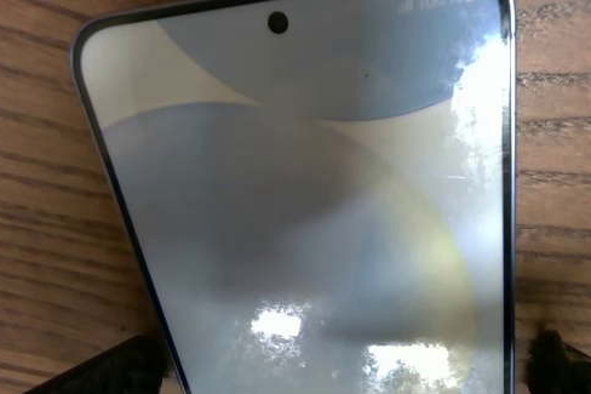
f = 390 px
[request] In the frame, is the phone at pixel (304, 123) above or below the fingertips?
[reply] Above.
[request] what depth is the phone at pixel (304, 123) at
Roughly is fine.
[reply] 0.07 m.
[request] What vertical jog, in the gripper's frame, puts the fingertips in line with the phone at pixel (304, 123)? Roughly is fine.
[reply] Up: 0.06 m.
